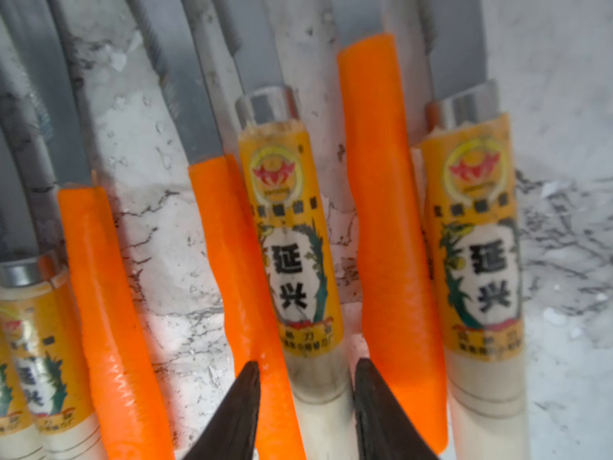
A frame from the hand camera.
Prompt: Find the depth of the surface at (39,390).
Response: The camera is 3.9 in from the surface at (39,390).

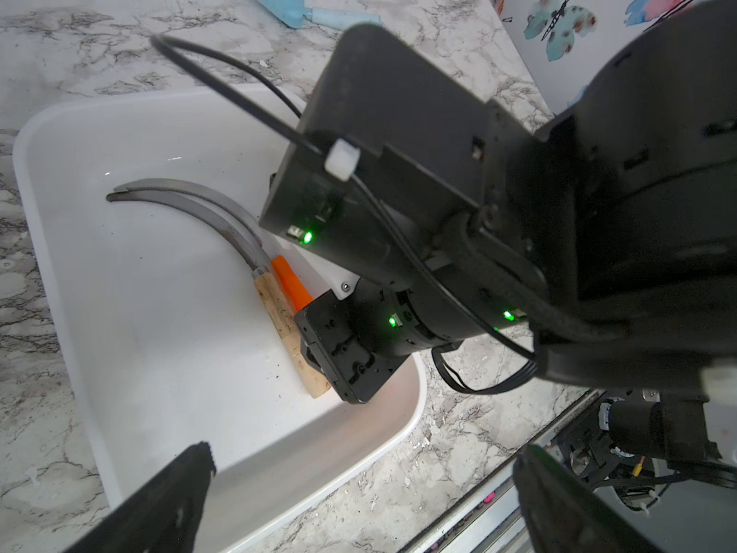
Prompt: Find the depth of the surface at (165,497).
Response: The camera is 2.8 in from the surface at (165,497).

